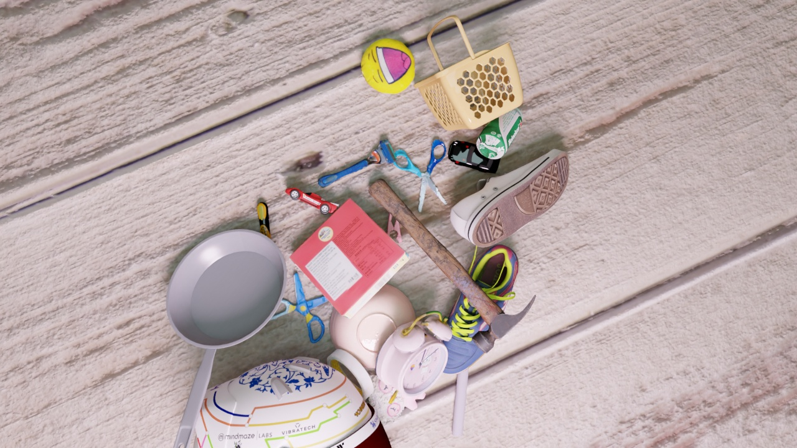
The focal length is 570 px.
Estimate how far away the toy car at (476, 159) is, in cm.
98.7
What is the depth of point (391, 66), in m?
0.944
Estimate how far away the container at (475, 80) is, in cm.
90.7
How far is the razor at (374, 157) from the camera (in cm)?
97.6
